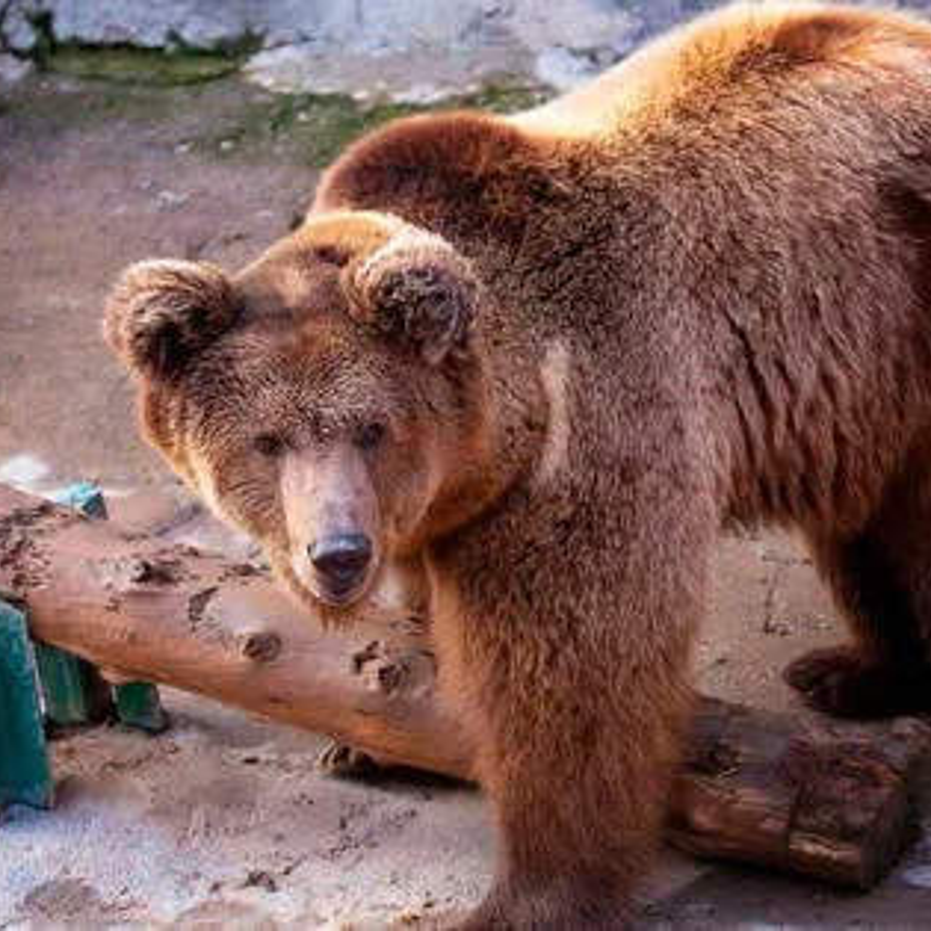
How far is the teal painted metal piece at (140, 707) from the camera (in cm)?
541.8
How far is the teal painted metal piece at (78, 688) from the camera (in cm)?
539.5
